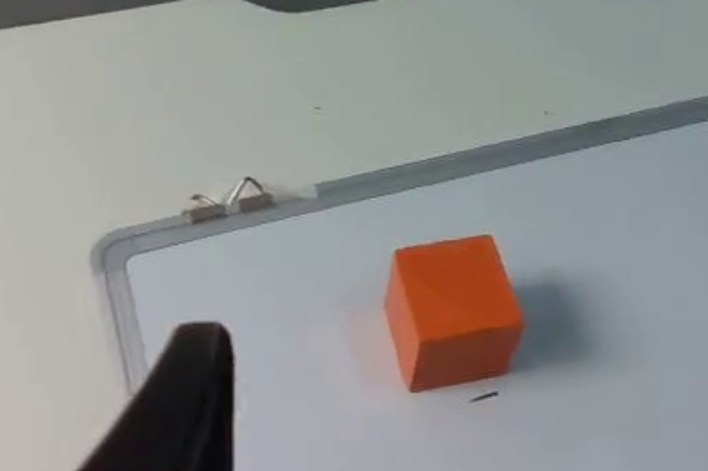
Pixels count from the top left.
Measure the width of the orange cube from the image. Measure in centimetres.
=> 6.3 centimetres
